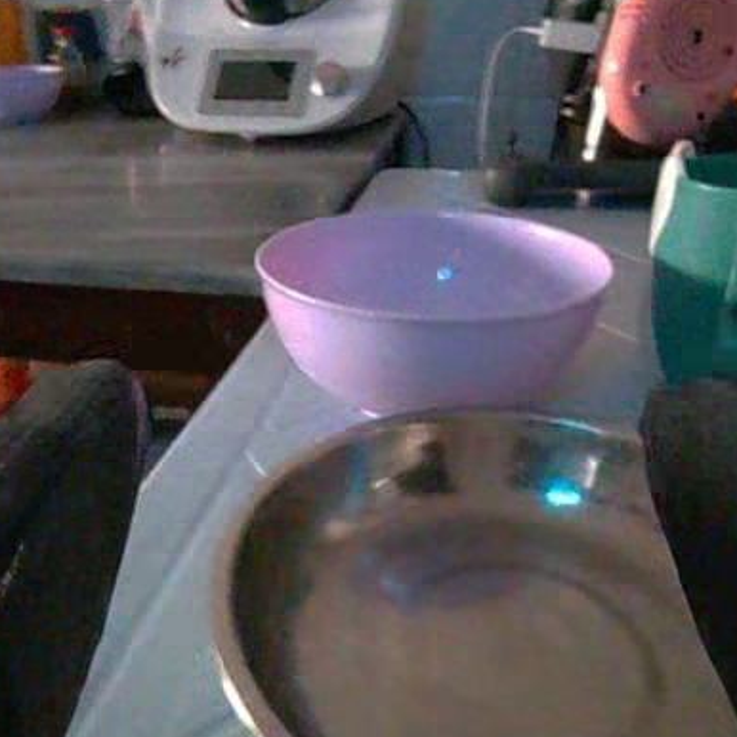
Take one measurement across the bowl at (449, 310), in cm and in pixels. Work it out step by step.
Real size ≈ 12.2 cm
Edges: (269, 315), (597, 307)
Size in the image = √((597 − 269)² + (315 − 307)²) = 328 px
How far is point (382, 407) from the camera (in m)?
0.297
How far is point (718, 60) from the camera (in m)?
0.648
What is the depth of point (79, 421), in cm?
7.9
